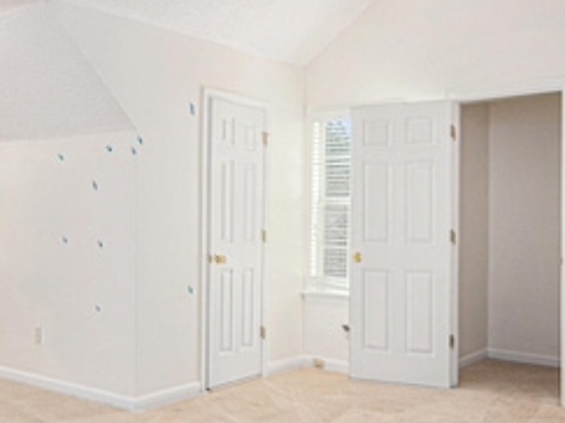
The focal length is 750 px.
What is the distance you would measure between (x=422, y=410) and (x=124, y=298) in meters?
1.98

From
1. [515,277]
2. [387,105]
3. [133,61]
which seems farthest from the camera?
[515,277]

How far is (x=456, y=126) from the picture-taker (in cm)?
525

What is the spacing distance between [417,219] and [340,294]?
0.91 m

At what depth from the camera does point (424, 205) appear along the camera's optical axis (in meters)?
5.30

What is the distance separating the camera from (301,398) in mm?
4938

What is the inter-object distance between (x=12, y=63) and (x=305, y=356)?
306 centimetres

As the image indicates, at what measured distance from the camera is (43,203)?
206 inches

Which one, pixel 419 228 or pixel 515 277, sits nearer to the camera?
pixel 419 228

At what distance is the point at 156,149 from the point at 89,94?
531 millimetres

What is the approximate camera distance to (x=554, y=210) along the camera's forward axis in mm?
6251

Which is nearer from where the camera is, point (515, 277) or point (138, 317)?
point (138, 317)

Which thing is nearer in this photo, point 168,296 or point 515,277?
point 168,296

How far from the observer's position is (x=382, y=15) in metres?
5.51

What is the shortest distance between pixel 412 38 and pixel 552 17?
97cm

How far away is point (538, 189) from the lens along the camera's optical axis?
6.33 meters

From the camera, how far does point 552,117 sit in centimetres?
630

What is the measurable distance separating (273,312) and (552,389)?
2046mm

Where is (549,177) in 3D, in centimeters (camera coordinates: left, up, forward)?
(-221, 28, 628)

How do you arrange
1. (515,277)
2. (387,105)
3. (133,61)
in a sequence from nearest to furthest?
(133,61), (387,105), (515,277)

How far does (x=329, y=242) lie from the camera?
596 cm

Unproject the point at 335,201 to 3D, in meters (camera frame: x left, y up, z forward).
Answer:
(-0.42, 0.08, 5.94)

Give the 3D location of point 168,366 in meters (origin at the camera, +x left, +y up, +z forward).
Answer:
(0.73, -0.99, 4.80)
